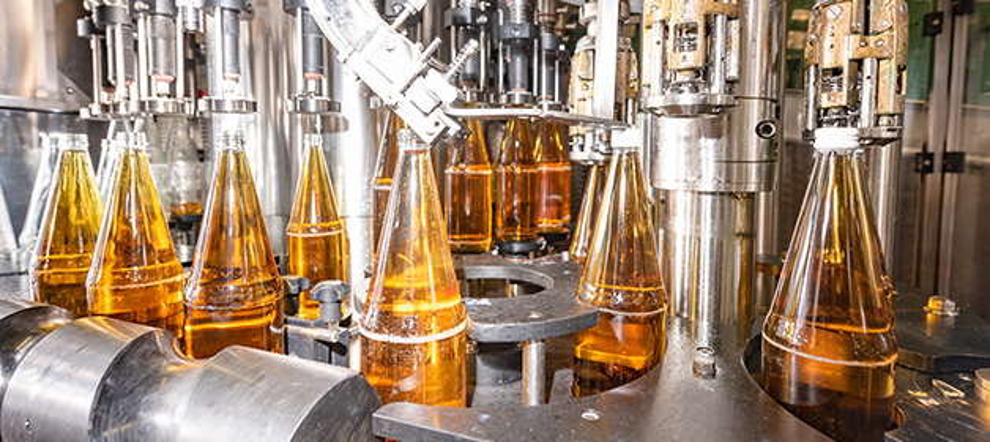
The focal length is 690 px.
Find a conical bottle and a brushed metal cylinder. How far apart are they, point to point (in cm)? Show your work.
Conical bottle: at (415, 294), depth ~ 55.0 cm
Brushed metal cylinder: at (710, 256), depth ~ 77.2 cm
Offset in the image plane ~ 30.6 cm
Depth offset = 77.2 - 55.0 = 22.2 cm
Total distance = sqrt(offset in the image plane**2 + depth offset**2) = sqrt(30.6**2 + 22.2**2) = 37.8 cm
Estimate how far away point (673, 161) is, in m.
0.769
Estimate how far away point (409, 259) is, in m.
0.556
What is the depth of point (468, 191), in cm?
108.0
